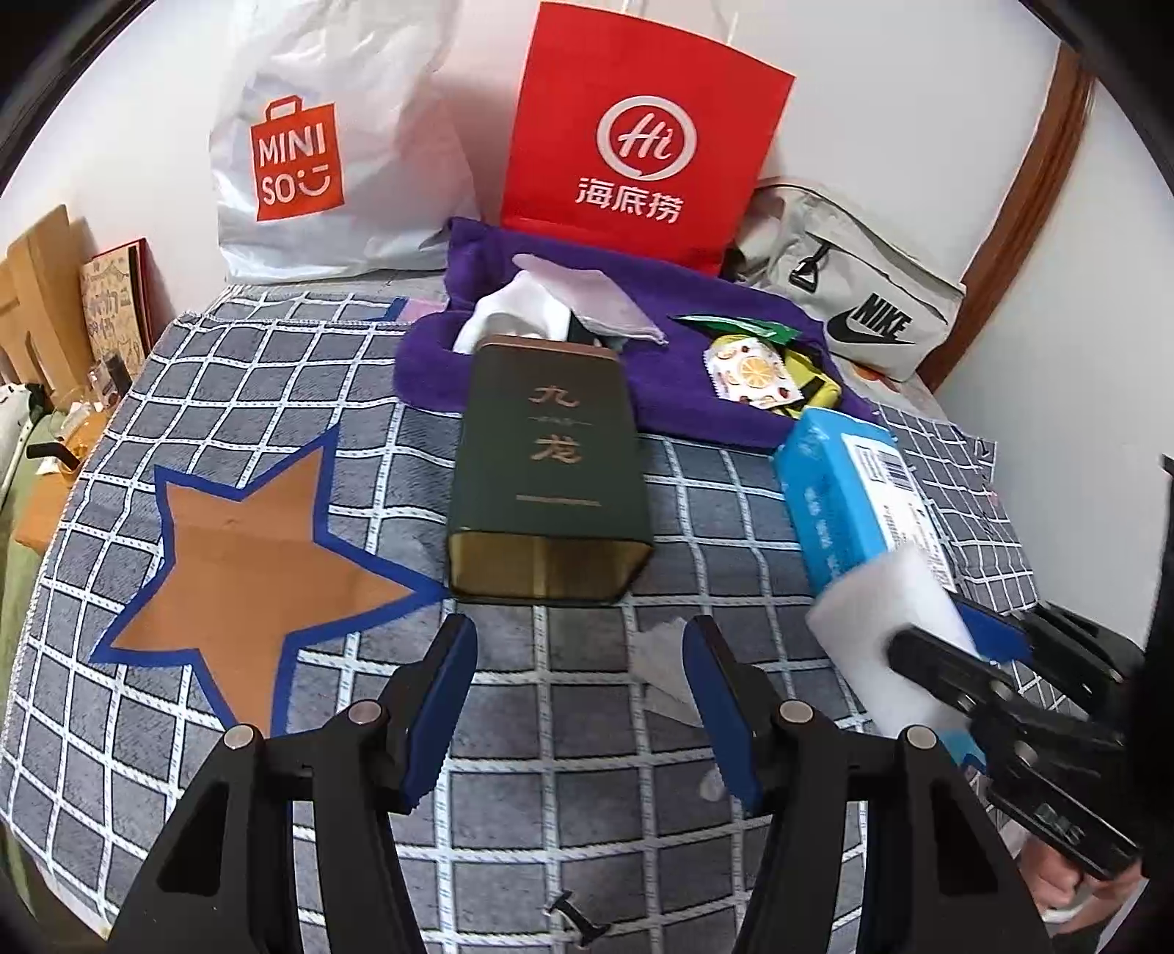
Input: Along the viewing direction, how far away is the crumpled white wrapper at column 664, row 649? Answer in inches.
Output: 8.1
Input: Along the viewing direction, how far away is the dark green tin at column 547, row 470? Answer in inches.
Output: 6.8
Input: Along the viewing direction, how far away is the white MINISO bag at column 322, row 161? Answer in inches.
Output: 8.3
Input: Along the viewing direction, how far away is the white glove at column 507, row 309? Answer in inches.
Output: 10.1
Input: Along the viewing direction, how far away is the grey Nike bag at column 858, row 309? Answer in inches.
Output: 15.6
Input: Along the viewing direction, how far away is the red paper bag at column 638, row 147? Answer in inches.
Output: 11.6
